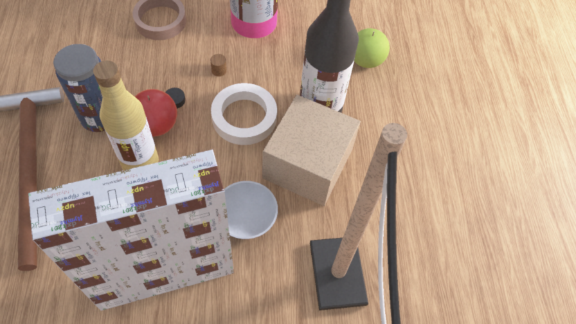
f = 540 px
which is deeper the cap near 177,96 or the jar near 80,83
the cap
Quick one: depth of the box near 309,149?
0.807 meters
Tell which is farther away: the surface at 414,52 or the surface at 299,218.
the surface at 414,52
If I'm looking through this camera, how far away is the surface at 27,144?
0.857 meters
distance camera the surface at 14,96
0.900 meters
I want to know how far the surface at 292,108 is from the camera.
0.843 meters
